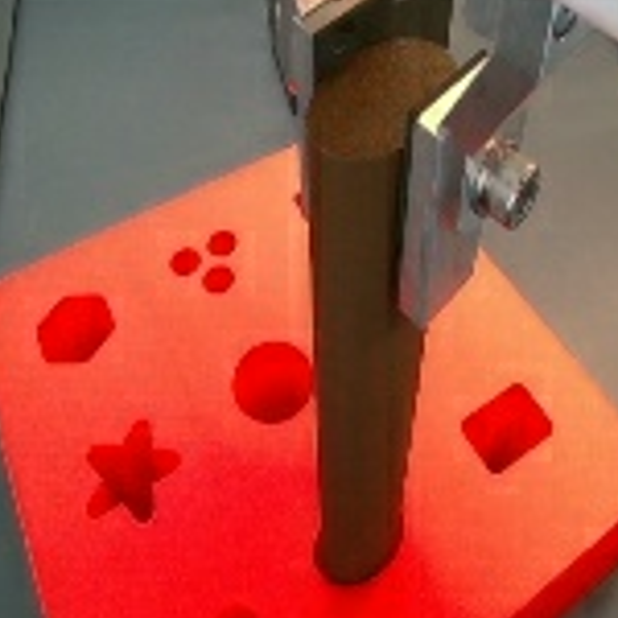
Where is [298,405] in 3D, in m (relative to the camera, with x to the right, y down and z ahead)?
(-0.005, 0.035, 0.311)

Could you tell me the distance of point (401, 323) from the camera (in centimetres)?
14.9

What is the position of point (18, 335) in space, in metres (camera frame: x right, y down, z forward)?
(-0.133, 0.010, 0.302)

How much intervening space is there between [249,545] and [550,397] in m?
0.138

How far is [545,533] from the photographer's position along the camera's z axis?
0.240m

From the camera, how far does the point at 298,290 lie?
0.314 meters

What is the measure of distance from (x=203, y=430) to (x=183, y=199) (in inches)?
4.64

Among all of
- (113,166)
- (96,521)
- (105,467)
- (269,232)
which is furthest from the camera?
(113,166)

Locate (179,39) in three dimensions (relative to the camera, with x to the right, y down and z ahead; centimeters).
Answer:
(-10.6, -16.6, 54.9)

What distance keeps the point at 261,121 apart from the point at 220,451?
0.263 meters

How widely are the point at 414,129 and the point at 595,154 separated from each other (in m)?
0.395

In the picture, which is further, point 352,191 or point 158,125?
point 158,125

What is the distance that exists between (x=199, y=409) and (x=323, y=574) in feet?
0.257

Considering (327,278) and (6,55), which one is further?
(6,55)

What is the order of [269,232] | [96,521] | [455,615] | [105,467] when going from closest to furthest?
[455,615]
[96,521]
[105,467]
[269,232]

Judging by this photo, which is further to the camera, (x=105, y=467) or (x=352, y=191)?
(x=105, y=467)

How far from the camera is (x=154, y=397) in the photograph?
0.920 feet

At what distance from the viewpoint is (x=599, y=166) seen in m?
0.446

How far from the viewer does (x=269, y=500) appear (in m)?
0.252

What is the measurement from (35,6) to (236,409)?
17.14 inches

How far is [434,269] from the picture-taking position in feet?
0.397

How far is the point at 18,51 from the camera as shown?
0.543 meters

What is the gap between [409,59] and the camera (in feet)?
0.437
